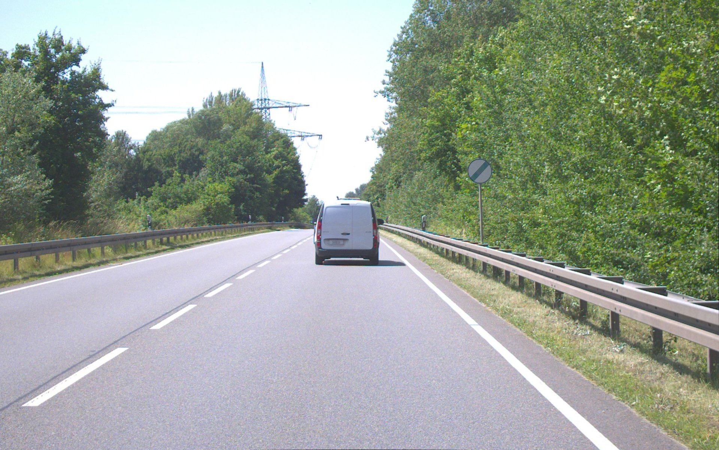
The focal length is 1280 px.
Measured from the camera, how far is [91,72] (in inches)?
2041

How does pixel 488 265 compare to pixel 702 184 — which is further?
pixel 488 265

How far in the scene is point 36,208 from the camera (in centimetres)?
4609

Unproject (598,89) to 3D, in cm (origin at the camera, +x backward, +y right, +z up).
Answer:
(-2560, 482, 259)

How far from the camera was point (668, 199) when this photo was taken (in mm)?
20195

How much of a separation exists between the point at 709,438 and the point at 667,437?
31cm

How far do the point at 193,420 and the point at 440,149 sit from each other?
64127 millimetres

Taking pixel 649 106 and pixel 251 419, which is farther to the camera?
pixel 649 106

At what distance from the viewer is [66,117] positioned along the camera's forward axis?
163 ft

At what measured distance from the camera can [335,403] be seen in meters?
10.0

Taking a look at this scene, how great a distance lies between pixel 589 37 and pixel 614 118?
5.25ft

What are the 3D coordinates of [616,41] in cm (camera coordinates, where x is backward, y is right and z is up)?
(-2441, 494, 338)

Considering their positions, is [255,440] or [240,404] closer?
[255,440]

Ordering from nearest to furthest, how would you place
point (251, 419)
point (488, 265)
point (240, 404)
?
1. point (251, 419)
2. point (240, 404)
3. point (488, 265)

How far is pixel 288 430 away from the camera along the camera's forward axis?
8746mm

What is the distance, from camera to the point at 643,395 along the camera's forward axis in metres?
10.2

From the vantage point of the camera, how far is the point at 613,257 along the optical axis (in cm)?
2366

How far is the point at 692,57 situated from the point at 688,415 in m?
11.1

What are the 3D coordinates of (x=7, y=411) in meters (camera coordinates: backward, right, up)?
(-9.52, -2.60, -1.41)

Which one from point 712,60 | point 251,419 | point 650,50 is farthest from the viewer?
point 650,50

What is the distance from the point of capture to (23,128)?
4441 cm

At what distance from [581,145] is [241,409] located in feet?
54.3

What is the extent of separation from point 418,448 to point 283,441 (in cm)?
89
